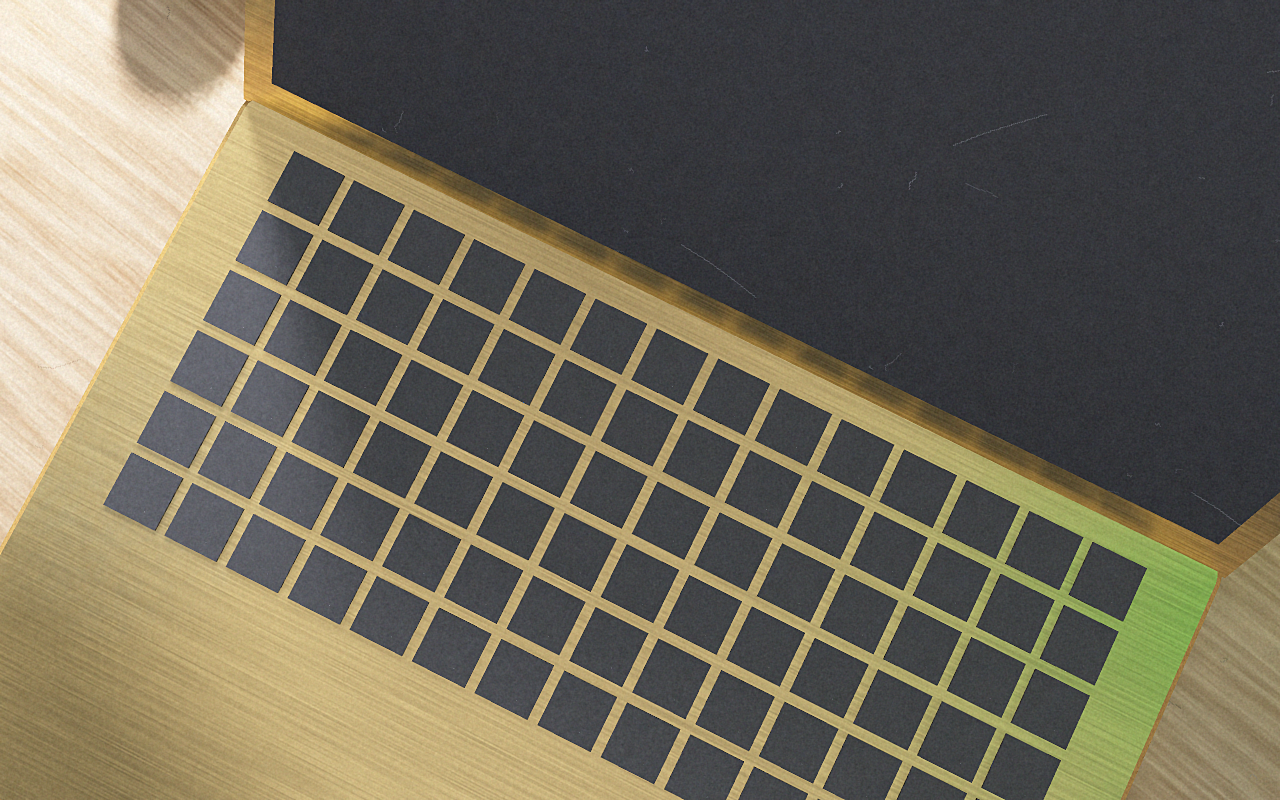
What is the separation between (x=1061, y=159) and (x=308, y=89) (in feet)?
0.655

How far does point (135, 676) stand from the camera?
0.350 metres

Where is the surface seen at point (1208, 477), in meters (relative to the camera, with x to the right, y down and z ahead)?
(0.146, 0.020, 0.332)

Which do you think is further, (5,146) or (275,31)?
(5,146)

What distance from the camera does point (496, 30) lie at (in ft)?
1.046

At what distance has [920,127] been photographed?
293 millimetres

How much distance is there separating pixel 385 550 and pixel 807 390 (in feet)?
0.407

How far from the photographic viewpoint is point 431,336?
14.17 inches

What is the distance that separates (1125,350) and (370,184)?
8.12 inches

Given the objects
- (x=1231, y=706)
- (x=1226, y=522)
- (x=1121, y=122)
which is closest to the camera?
(x=1121, y=122)

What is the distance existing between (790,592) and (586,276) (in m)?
0.104

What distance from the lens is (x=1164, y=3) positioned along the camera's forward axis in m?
0.254

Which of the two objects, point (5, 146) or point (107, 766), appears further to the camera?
point (5, 146)

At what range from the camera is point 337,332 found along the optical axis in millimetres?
361

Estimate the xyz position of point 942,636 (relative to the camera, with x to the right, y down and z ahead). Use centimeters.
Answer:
(8.2, 6.4, 35.1)

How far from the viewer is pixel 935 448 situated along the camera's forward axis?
0.358 meters

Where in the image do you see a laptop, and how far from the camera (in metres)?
[671,410], 0.359 metres

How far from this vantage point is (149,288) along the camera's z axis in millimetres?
362
